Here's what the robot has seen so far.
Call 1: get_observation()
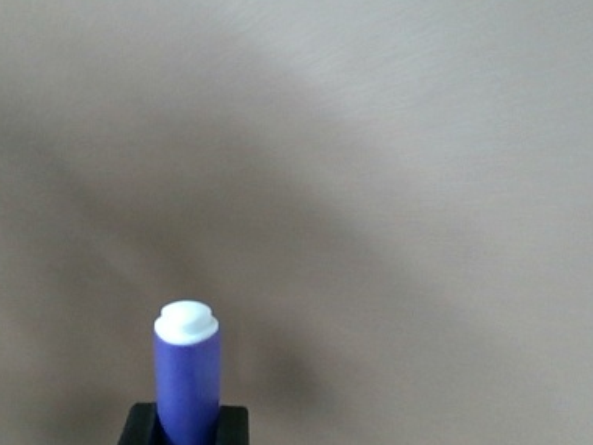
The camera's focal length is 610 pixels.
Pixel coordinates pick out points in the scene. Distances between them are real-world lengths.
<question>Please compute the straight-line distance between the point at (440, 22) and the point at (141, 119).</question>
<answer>0.088 m.</answer>
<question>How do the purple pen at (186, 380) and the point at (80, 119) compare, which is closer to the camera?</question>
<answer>The purple pen at (186, 380).</answer>
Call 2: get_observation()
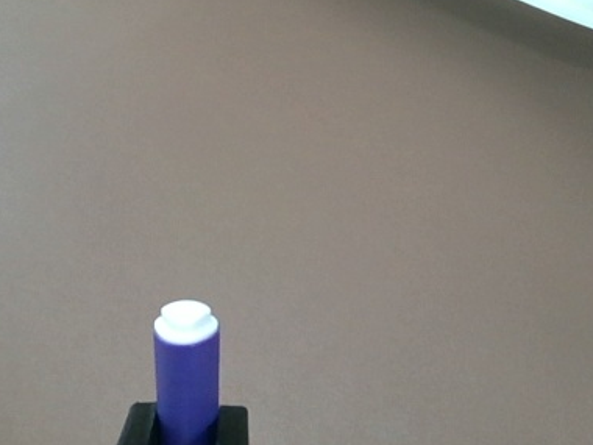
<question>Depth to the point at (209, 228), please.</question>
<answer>0.376 m.</answer>
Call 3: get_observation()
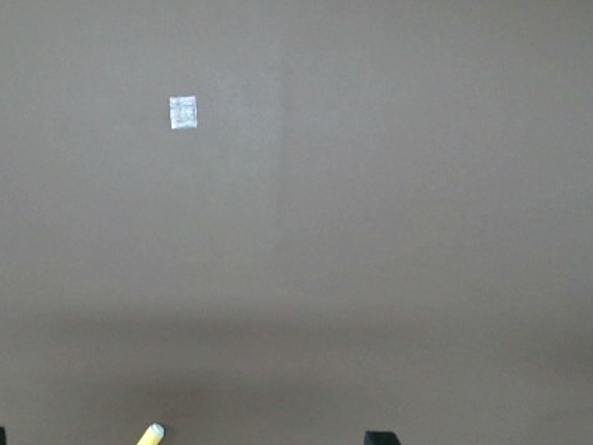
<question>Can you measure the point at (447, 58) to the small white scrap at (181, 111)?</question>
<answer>0.251 m.</answer>
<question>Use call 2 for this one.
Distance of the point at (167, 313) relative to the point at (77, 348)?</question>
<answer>0.208 m.</answer>
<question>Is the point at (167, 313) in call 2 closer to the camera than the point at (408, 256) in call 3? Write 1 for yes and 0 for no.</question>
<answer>1</answer>
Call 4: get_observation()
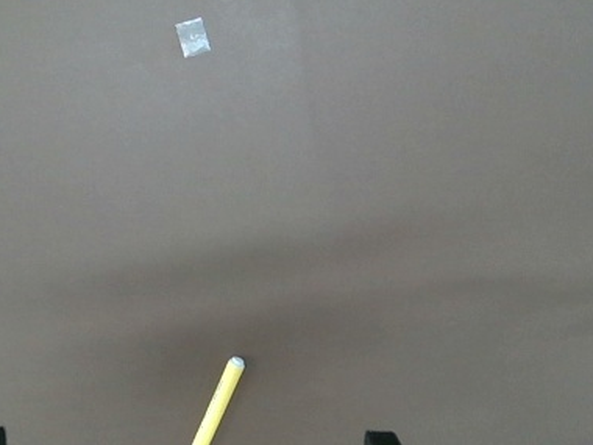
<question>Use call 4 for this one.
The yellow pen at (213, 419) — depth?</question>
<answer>0.569 m.</answer>
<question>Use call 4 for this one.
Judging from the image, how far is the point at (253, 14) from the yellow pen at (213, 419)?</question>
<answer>0.372 m.</answer>
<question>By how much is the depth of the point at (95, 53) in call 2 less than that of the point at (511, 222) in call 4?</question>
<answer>0.106 m.</answer>
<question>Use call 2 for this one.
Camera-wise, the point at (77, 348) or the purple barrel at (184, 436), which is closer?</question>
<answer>The purple barrel at (184, 436).</answer>
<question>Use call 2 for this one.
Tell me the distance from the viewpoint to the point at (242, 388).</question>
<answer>0.316 m.</answer>
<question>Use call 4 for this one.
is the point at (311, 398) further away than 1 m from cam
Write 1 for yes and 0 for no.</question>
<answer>0</answer>
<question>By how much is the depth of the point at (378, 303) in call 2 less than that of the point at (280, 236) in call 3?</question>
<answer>0.214 m.</answer>
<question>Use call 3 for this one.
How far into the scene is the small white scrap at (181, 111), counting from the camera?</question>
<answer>0.550 m.</answer>
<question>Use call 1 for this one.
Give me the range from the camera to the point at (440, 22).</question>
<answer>0.171 m.</answer>
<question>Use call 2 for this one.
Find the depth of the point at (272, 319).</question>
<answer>0.342 m.</answer>
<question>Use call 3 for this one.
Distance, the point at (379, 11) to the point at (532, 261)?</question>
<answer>0.275 m.</answer>
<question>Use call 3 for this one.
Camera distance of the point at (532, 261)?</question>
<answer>0.599 m.</answer>
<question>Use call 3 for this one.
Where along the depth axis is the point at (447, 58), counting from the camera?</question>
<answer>0.579 m.</answer>
